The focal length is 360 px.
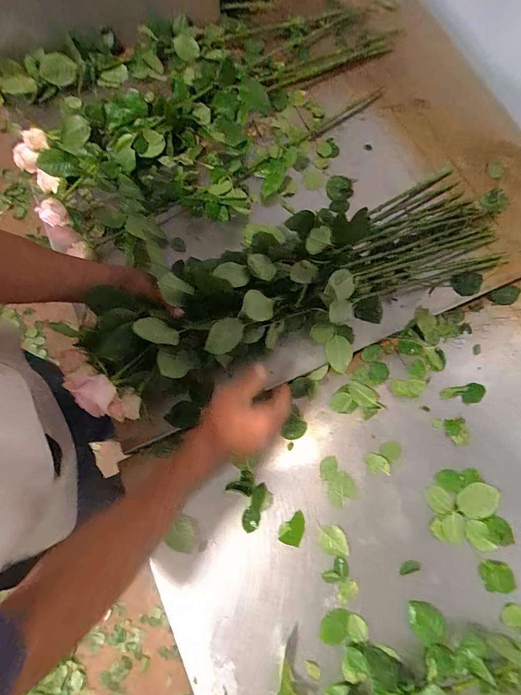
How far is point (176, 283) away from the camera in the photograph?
19.78 inches

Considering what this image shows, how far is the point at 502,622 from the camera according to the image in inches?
20.69

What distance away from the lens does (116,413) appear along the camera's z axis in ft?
1.544

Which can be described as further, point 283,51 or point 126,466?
point 283,51

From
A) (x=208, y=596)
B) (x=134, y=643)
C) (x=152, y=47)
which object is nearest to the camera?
(x=208, y=596)

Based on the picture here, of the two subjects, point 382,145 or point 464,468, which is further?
point 382,145

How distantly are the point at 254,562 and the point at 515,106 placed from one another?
46.61 inches

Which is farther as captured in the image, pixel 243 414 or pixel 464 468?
pixel 464 468

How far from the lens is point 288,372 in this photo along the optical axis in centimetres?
60.7

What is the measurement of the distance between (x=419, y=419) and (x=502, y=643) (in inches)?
12.19

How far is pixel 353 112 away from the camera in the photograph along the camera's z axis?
756mm

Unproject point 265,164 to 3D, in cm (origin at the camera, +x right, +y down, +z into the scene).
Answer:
(0.9, -34.2, 68.2)

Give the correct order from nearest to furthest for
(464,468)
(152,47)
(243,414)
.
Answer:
(243,414) < (464,468) < (152,47)

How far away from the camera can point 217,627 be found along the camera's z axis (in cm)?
50.9

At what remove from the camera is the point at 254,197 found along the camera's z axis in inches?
26.42

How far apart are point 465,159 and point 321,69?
341mm

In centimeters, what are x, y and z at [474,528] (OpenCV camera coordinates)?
(32.8, 27.7, 55.7)

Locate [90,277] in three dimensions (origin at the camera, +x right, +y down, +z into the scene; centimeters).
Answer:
(-23.4, -9.7, 50.0)

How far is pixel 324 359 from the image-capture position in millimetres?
611

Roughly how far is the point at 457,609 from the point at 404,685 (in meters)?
0.125

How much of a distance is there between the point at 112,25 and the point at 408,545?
1.025 meters

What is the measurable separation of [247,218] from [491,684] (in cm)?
77.5

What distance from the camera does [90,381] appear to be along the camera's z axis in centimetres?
43.3
